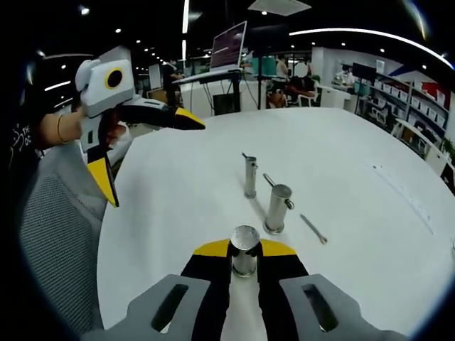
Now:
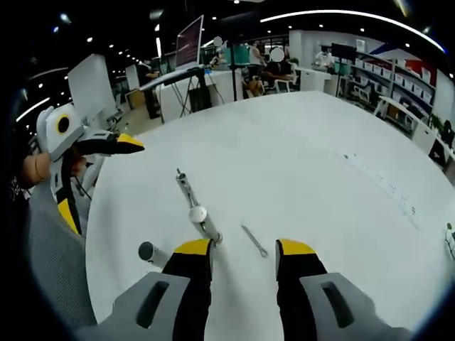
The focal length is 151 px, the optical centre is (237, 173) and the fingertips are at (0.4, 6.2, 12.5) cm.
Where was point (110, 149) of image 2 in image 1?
[163, 121]
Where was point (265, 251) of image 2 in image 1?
[324, 238]
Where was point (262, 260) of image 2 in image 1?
[321, 247]
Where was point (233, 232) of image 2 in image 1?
[293, 221]
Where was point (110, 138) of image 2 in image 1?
[166, 109]
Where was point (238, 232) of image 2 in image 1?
[299, 221]
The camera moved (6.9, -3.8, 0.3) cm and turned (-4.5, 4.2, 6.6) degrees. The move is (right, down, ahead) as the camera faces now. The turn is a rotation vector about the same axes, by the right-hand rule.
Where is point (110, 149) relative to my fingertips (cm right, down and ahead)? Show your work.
Same point in image 1: (163, 121)
Lens distortion: large, but it has little effect on this depth
Without the rotation = (163, 121) rotated by (4.5, -4.2, -6.6) degrees = (140, 115)
Shift in y = 115 - 149 = -34 px
Pixels from centre = 115 - 173 = -58 px
Depth = (focal length · move down - pixels from centre · move ahead) / shift = (151 · (-3.8) - (-58) · 0.3) / (-34) = (-573.8 - (-17.4)) / (-34) = -556.4 / (-34) = 16.4 cm
Right of the camera ≈ -19.1 cm
Down from the camera ≈ -3.6 cm
From the fingertips = (right, down, depth) - fingertips = (-19.1, -3.6, 16.4) - (0.4, 6.2, 12.5) = (-19.5, -9.8, 3.9) cm
Between the fingers? no
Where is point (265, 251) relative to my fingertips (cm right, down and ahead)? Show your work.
Same point in image 1: (324, 238)
Lens distortion: too large to triangulate
Depth by eye ≈ 16.1 cm
Right of the camera ≈ 3.3 cm
Down from the camera ≈ 9.3 cm
From the fingertips = (right, down, depth) - fingertips = (3.3, 9.3, 16.1) - (0.4, 6.2, 12.5) = (2.9, 3.1, 3.6) cm
Between the fingers? no
